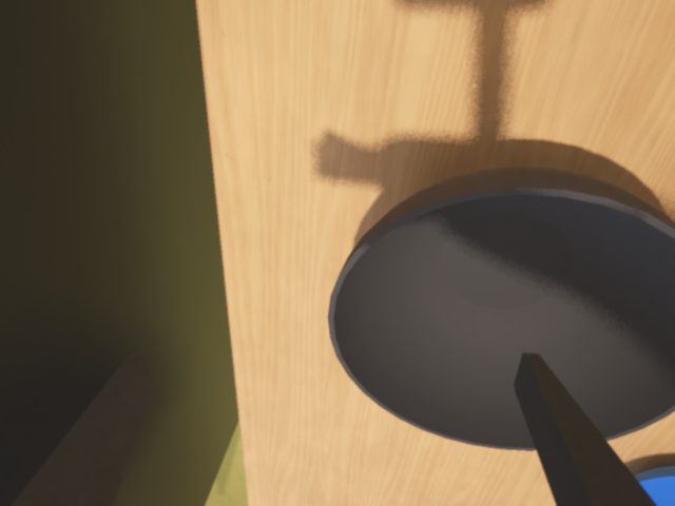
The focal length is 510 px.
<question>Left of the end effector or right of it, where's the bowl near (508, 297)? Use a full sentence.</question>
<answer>For alignment with the bowl near (508, 297), the direction of travel is right.</answer>
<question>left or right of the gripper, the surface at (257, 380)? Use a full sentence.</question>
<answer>To bring the tool in line with the surface at (257, 380), nudge it left.</answer>
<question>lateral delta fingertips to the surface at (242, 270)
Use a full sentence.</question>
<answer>The arm's lateral step to align the jaws with the surface at (242, 270) is 61 mm to the left.</answer>
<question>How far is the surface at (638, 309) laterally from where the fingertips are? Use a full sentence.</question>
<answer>Centering the tool tip on the surface at (638, 309) calls for a sideways translation of 156 mm to the right.</answer>
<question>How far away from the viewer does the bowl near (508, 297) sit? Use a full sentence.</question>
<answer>In camera coordinates, the bowl near (508, 297) has a depth of 302 mm.</answer>
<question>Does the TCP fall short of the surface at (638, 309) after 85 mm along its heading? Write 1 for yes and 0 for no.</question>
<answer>1</answer>
